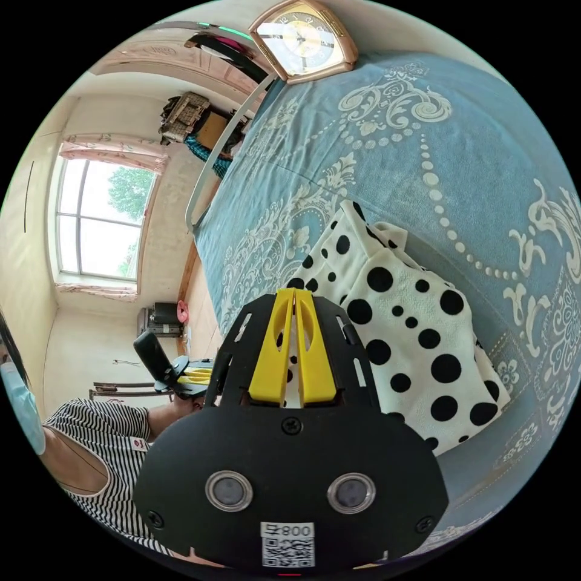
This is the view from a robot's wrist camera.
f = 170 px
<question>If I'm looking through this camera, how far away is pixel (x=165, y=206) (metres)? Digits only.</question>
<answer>1.841</answer>
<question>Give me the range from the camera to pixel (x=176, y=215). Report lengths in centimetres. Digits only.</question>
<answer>202.6</answer>
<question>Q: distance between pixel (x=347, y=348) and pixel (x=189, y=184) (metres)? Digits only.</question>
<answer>2.757</answer>
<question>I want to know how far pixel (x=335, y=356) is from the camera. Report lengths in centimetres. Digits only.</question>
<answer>7.3</answer>
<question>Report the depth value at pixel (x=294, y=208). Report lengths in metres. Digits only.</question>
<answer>0.251</answer>
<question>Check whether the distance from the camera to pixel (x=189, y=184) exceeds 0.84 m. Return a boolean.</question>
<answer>True</answer>
